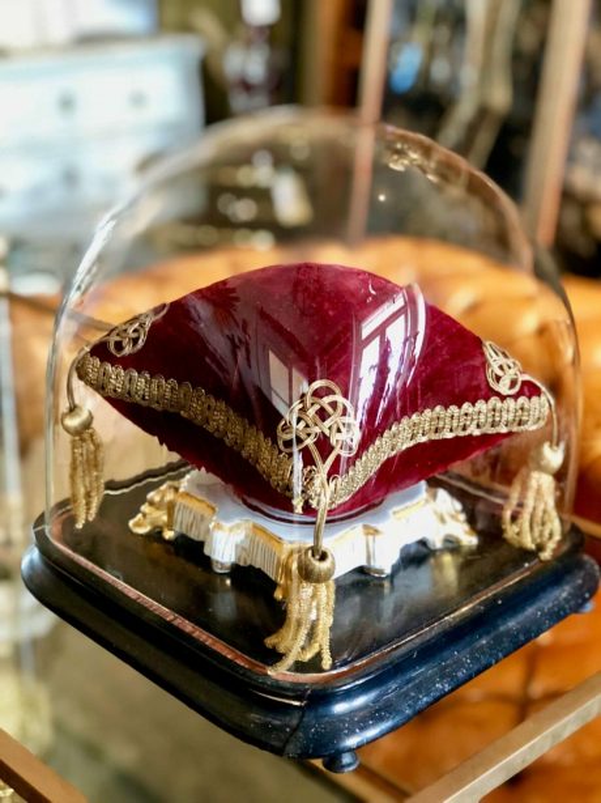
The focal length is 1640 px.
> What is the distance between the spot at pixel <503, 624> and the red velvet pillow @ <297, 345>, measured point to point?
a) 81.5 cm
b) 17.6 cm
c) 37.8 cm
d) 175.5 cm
b) 17.6 cm
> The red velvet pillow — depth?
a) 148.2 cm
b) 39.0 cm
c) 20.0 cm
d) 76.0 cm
d) 76.0 cm
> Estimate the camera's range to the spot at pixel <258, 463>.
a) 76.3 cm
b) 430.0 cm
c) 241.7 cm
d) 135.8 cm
a) 76.3 cm
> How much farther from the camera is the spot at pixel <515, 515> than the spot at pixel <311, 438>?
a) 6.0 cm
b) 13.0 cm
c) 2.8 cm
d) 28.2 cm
b) 13.0 cm
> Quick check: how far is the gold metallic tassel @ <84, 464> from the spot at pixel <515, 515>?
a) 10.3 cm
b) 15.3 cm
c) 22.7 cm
c) 22.7 cm
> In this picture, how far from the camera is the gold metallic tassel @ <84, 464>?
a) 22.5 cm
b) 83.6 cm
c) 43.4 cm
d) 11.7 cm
b) 83.6 cm
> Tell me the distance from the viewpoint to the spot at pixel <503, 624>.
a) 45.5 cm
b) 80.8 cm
b) 80.8 cm
